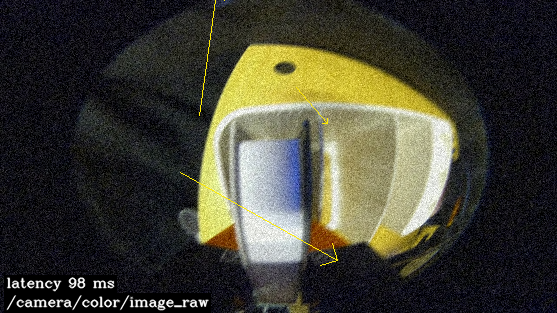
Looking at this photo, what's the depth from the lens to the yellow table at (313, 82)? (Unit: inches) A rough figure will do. 11
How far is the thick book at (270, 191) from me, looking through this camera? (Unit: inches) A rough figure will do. 3
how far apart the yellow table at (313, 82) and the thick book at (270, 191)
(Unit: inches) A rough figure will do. 13
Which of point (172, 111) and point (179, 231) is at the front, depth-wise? point (172, 111)
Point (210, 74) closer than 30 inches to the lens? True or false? true
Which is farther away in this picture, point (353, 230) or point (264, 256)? point (353, 230)
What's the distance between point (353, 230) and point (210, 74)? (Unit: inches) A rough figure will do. 23
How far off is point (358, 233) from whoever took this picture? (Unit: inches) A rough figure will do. 7
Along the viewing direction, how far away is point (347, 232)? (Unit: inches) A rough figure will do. 9
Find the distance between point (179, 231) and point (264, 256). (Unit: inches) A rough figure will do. 43
